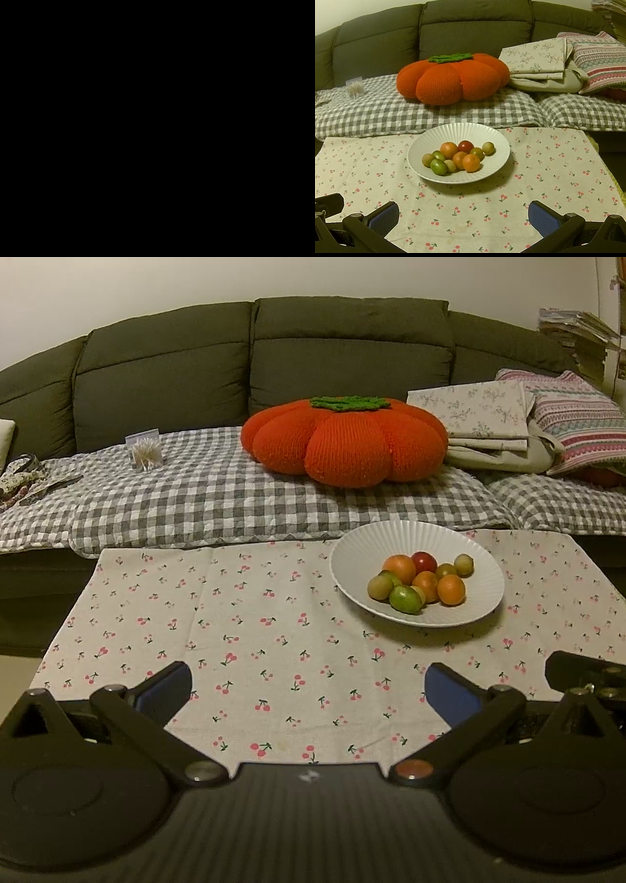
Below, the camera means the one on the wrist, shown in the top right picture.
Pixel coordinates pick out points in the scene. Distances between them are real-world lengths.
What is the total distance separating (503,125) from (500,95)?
0.135 meters

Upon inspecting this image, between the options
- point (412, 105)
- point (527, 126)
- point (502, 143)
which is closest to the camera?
point (502, 143)

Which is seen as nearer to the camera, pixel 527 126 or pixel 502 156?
pixel 502 156

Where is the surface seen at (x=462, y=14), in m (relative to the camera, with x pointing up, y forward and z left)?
(0.596, 0.937, 0.035)

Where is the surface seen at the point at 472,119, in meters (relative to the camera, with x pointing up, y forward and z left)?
(0.019, 0.540, -0.006)

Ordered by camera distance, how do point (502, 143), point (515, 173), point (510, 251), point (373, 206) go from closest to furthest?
point (510, 251), point (373, 206), point (515, 173), point (502, 143)

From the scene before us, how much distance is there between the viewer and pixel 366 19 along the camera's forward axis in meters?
0.990

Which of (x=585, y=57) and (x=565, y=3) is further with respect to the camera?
(x=565, y=3)

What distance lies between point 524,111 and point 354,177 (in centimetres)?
47.8

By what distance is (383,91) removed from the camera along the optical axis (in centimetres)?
71.3

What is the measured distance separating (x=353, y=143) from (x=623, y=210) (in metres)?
0.697

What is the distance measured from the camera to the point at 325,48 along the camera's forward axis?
98.4cm

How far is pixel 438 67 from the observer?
0.557 meters

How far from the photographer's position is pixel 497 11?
0.907m

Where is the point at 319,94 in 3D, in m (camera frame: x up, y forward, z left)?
(0.226, 0.923, 0.883)

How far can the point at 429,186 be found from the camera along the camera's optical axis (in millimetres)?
372

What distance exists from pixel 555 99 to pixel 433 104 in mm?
399

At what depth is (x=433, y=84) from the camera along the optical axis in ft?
1.701

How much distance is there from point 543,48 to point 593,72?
0.223m

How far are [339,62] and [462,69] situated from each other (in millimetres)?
939

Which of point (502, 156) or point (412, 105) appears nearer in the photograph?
point (502, 156)

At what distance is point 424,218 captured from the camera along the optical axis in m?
0.305

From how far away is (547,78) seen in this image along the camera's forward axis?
0.638m
